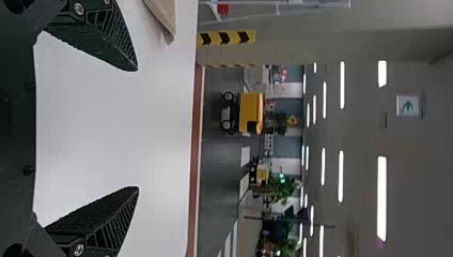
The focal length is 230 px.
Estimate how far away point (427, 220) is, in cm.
258.1
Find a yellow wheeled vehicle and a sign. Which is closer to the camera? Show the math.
Yellow wheeled vehicle: pixel (243, 105), depth ≈ 426.1 cm
Sign: pixel (408, 101), depth ≈ 271.6 cm
Comparison: 271.6 < 426.1
Closer to the camera: sign
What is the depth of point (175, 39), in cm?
54.7
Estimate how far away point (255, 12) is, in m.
2.193
